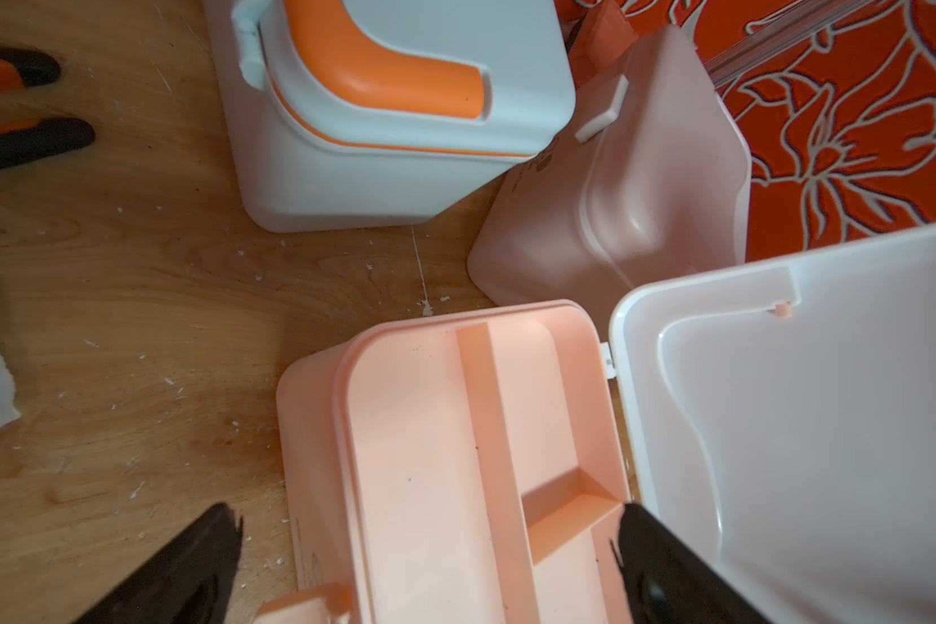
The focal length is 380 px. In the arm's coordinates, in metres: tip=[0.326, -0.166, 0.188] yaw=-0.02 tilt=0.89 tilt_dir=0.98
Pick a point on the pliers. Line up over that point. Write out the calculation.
Pliers: at (46, 134)
Going straight down, the gripper lands at: (286, 459)
Offset right in the picture ≈ -0.127 m
Offset up in the picture ≈ 0.150 m
Picture right, in the arm's axes = (cos(yaw), sin(yaw)) = (cos(-0.02), sin(-0.02)) = (1.000, -0.020)
Picture up, in the arm's axes = (-sin(yaw), cos(yaw)) = (0.020, 1.000)
Move = offset right × picture right + offset up × picture up = -0.127 × (1.000, -0.020) + 0.150 × (0.020, 1.000) = (-0.124, 0.153) m
Target = tip + move = (0.326, -0.166) + (-0.124, 0.153) = (0.202, -0.013) m
Distance to move = √((-0.124)² + 0.153²) = 0.197 m
Lined up already (within 0.02 m)? 0.197 ≥ 0.02, so no
